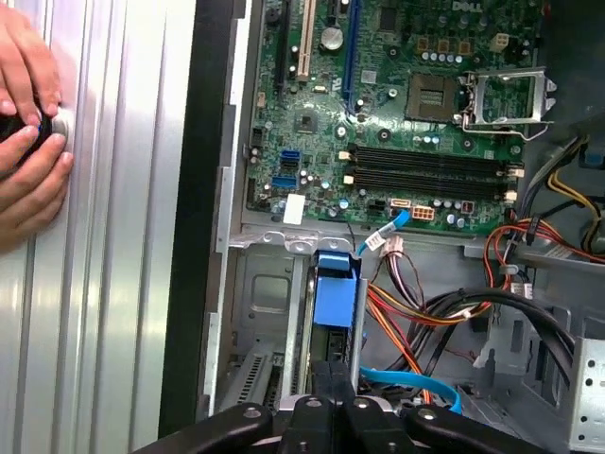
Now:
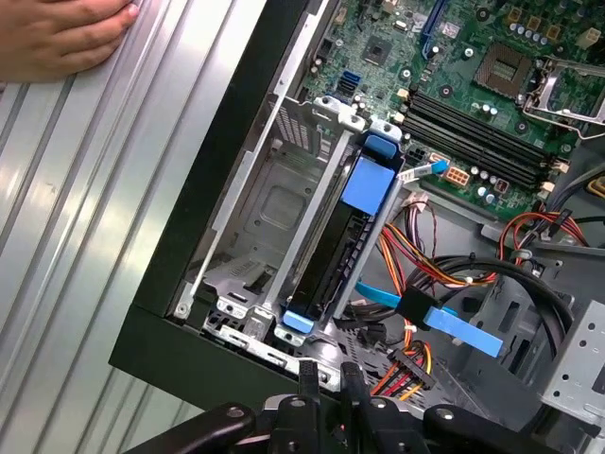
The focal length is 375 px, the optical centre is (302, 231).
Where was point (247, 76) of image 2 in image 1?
[186, 248]
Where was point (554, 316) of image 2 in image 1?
[555, 338]
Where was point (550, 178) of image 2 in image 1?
[510, 187]
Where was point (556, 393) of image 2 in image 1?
[581, 437]
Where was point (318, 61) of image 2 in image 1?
[254, 151]
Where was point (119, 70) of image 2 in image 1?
[74, 216]
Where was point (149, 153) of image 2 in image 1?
[128, 283]
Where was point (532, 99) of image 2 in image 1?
[468, 116]
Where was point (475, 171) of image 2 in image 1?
[437, 203]
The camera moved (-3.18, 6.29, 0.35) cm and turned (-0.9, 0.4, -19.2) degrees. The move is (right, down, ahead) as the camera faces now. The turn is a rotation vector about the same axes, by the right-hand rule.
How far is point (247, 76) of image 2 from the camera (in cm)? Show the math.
Same point in image 1: (186, 248)
Lens distortion: small
Corrected for the turn = (186, 248) rotated by (0.9, -0.4, 19.2) degrees = (185, 203)
Disparity in y = 203 - 76 = 127 px
Pixels from centre = 203 - 231 = -28 px
Depth = (focal length * move down - pixels from centre * move ahead) / disparity = (375 * 6.29 - (-28) * 0.35) / 127 = (2358.75 - (-9.8)) / 127 = 2368.55 / 127 = 18.7 cm
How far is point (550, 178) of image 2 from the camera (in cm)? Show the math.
Same point in image 1: (510, 187)
Lens distortion: small
Corrected for the turn = (510, 187) rotated by (0.9, -0.4, 19.2) degrees = (511, 252)
Disparity in y = 252 - 178 = 74 px
Pixels from centre = 252 - 231 = 21 px
Depth = (focal length * move down - pixels from centre * move ahead) / disparity = (375 * 6.29 - 21 * 0.35) / 74 = (2358.75 - 7.35) / 74 = 2351.4 / 74 = 31.8 cm
